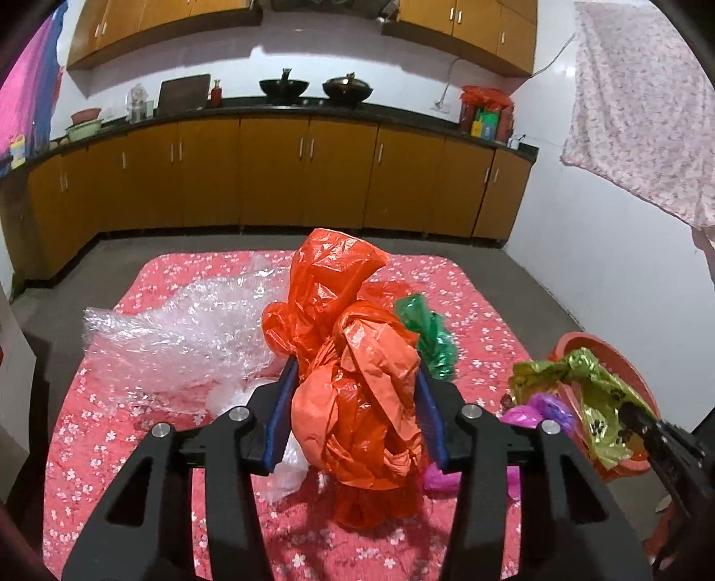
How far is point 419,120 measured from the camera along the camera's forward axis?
1768 mm

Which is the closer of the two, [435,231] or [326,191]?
[326,191]

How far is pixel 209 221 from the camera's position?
4.754 ft

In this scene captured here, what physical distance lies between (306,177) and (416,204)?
68.4 centimetres

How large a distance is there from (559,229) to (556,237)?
0.056 m

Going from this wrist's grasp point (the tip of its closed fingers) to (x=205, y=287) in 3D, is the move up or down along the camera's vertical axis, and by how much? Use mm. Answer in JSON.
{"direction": "up", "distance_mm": 37}

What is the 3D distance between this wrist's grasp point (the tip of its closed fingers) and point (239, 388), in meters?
0.106

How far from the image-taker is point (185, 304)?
7.19 inches

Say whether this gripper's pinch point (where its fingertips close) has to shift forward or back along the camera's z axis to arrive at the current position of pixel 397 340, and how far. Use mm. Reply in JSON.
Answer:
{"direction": "back", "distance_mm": 25}

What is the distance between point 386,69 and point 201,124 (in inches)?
52.52

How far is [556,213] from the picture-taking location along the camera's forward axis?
1.381 meters

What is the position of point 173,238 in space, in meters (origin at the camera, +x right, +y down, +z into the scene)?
(-1.142, -0.321, 1.420)

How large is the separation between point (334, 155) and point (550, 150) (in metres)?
1.445

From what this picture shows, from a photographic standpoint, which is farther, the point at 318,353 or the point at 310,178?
the point at 310,178

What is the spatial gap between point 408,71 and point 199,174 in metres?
1.615

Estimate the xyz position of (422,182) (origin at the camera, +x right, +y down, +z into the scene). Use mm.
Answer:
(397, -654, 1543)

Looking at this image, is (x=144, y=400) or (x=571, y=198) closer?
(x=144, y=400)

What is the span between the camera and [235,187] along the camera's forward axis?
137.0cm

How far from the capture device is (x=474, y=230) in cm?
179.9

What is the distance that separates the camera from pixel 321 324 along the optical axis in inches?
4.90

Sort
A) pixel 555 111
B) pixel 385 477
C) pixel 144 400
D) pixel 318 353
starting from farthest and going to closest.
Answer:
pixel 555 111, pixel 144 400, pixel 318 353, pixel 385 477

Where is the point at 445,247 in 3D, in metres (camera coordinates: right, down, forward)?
(0.601, -0.291, 1.782)

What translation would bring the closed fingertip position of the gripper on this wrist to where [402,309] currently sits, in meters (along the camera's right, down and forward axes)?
(0.036, -0.020, 0.079)

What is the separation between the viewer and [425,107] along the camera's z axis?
171.9cm

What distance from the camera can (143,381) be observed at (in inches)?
5.59

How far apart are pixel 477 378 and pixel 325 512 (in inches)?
8.06

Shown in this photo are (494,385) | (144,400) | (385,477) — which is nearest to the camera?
(385,477)
